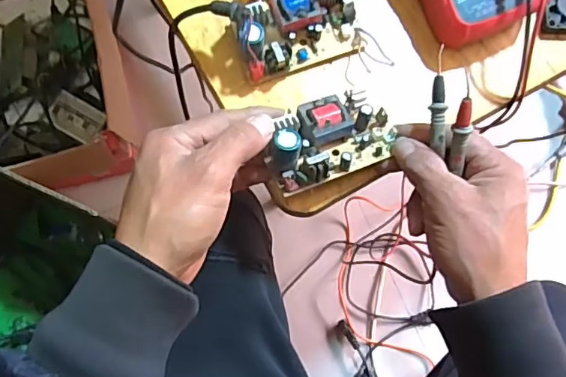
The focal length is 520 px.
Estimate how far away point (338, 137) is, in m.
0.346
